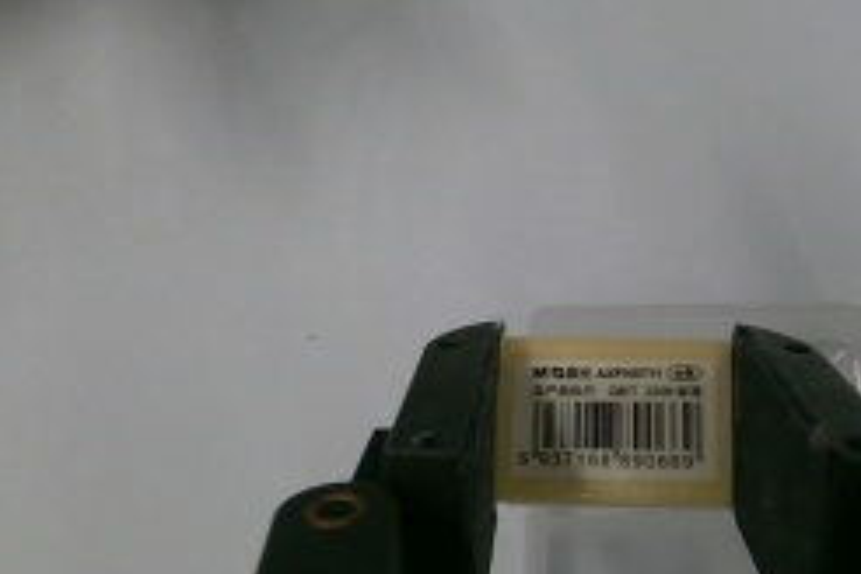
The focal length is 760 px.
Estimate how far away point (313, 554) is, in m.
0.060
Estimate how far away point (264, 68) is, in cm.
20.7
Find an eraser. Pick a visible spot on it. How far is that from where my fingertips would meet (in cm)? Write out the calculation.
Where the fingertips would meet: at (598, 373), depth ≈ 11.2 cm
Eraser: at (621, 425), depth ≈ 8.5 cm
Forward = object depth − fingertip depth = 8.5 − 11.2 = -2.7 cm
Right of the fingertips ≈ 0.0 cm
Down from the fingertips ≈ 0.4 cm
Straight-line distance = √(forward² + right² + down²) = √((-2.7)² + 0.0² + 0.4²) = 2.7 cm
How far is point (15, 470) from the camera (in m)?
0.177
